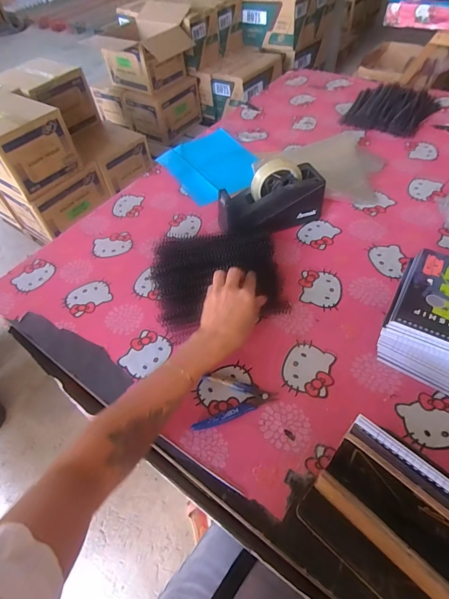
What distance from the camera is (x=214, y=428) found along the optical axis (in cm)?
47.3

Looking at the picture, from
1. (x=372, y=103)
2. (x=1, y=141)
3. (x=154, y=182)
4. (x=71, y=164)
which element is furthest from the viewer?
(x=71, y=164)

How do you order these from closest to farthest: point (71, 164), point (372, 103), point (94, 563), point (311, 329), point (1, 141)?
point (311, 329) < point (372, 103) < point (94, 563) < point (1, 141) < point (71, 164)

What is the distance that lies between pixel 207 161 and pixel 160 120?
1.89 meters

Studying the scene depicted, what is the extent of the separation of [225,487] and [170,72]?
2.79m

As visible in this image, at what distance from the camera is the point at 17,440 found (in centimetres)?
144.7

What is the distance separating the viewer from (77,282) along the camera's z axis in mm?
672

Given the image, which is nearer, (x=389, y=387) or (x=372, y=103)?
(x=389, y=387)

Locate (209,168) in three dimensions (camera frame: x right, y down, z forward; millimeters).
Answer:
(-39, -337, 896)

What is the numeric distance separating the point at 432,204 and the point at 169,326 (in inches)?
23.50

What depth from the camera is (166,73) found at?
8.127 ft

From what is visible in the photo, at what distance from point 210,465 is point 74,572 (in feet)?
3.63

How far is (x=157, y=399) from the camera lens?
0.42m

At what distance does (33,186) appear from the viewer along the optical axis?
174.5 centimetres

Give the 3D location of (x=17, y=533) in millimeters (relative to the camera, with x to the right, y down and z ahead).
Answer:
(-149, 168, 249)

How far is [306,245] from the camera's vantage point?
0.68 m

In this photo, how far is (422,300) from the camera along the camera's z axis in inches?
17.99

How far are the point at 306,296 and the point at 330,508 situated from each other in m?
0.32

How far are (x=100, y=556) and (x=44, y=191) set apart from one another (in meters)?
1.64

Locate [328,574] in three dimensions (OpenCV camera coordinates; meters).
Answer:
(0.111, 0.293, 0.370)

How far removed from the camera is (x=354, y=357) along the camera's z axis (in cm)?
52.3

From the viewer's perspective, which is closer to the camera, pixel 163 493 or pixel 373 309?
pixel 373 309

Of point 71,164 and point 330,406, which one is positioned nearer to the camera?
point 330,406
